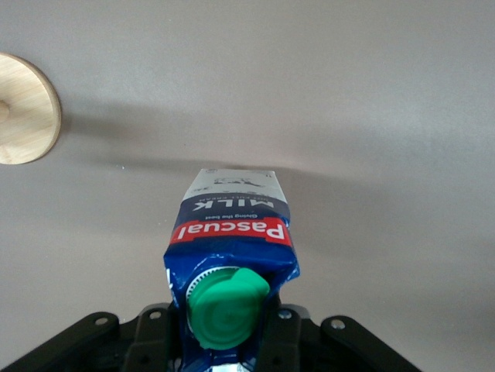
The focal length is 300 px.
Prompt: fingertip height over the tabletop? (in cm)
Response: 21.4 cm

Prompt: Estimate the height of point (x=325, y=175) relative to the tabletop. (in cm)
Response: 0.0 cm

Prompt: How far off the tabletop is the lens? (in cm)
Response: 36.0 cm

